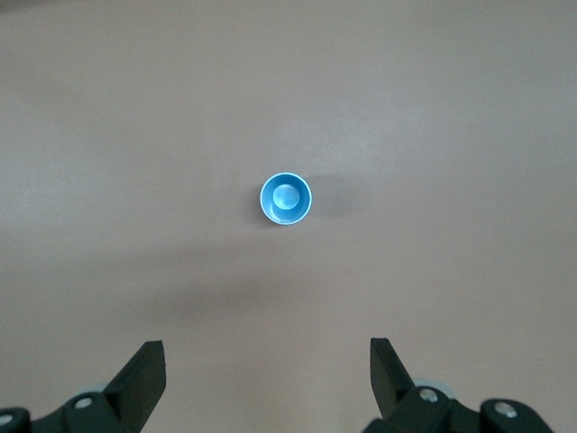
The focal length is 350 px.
Input: In this image, how far are the gripper's fingertips from the light-blue cup?
a) 44.9 cm
b) 27.2 cm
c) 10.0 cm
d) 16.5 cm
Output: a)
